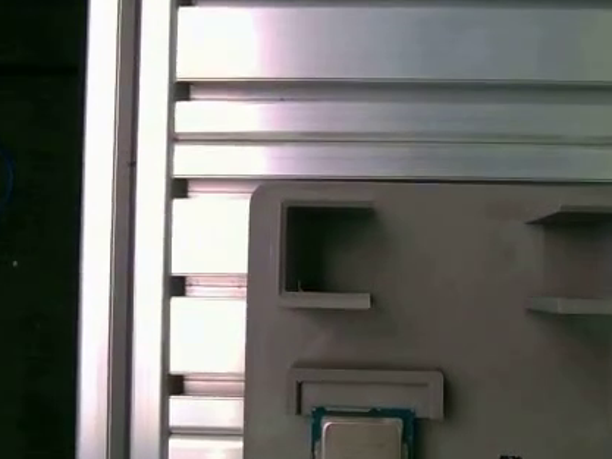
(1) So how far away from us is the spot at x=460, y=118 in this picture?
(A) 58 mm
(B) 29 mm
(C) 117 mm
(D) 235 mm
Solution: (D) 235 mm
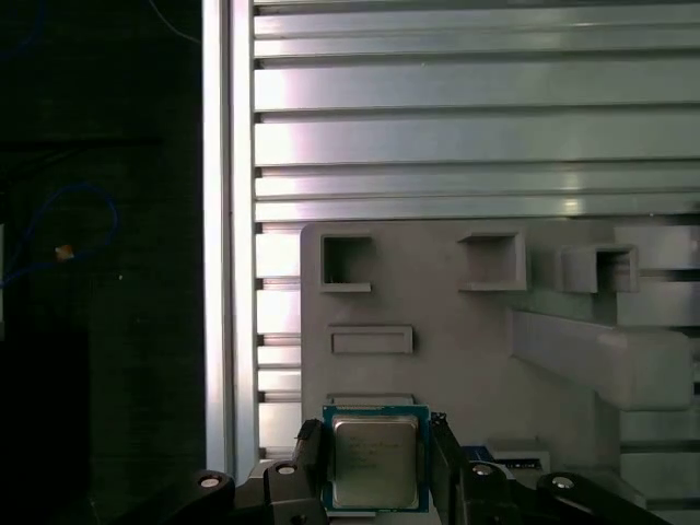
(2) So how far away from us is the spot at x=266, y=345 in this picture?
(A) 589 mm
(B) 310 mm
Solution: (B) 310 mm
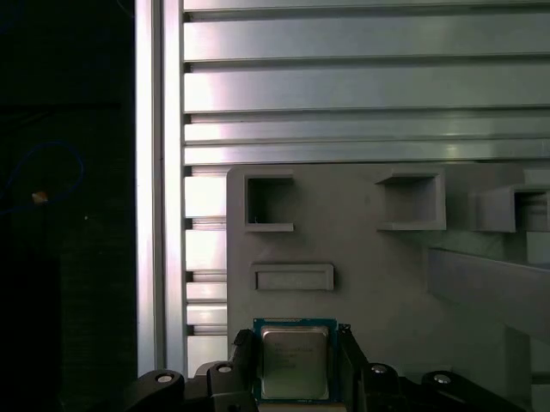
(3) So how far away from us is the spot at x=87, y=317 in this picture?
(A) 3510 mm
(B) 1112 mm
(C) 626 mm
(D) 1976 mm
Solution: (B) 1112 mm
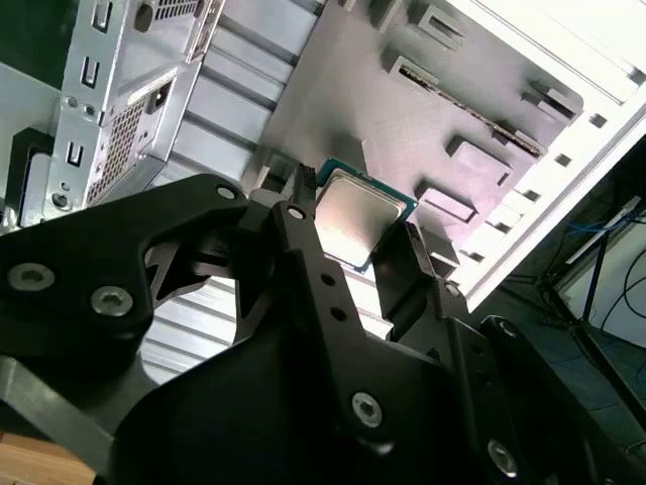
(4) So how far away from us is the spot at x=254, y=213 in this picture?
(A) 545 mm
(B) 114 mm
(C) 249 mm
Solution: (B) 114 mm
